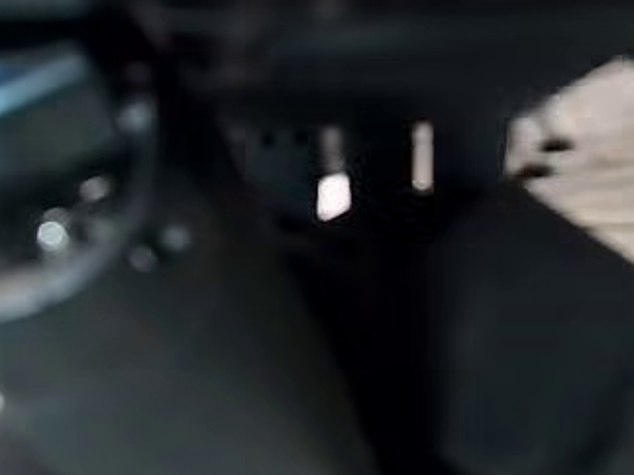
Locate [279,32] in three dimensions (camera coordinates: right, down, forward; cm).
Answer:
(-0.3, -1.9, 5.6)

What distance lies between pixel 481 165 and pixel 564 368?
0.030 metres

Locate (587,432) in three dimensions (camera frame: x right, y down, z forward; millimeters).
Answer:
(34, 24, 71)

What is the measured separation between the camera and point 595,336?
2.97 inches

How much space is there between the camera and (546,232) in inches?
3.26

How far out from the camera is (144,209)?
0.051m

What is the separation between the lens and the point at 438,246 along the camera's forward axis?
0.268 feet

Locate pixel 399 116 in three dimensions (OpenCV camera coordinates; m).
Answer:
(0.010, -0.015, 0.073)

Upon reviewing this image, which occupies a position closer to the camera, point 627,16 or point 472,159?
point 627,16

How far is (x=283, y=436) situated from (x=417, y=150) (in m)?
0.046

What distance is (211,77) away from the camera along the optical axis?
0.061 meters

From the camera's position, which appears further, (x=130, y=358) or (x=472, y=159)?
(x=472, y=159)

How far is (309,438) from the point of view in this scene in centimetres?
6.3

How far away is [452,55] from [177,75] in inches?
1.07

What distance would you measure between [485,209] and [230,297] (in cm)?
4.4

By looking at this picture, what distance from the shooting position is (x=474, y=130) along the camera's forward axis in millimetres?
78

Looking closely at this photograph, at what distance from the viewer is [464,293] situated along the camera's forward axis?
78 millimetres

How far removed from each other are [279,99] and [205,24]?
1.5 cm

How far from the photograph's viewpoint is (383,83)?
6.3cm

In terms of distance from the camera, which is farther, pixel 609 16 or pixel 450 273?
pixel 450 273

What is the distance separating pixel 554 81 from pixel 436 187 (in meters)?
0.025
